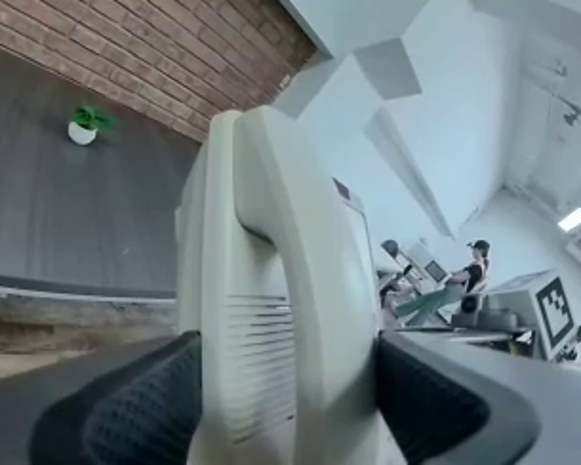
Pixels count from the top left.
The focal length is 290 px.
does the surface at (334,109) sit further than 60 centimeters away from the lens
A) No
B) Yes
B) Yes
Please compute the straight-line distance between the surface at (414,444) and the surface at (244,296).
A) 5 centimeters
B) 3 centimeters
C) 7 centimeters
C) 7 centimeters
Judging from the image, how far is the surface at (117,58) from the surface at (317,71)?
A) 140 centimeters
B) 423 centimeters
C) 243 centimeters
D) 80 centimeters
D) 80 centimeters
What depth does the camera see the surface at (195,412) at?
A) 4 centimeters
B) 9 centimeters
B) 9 centimeters
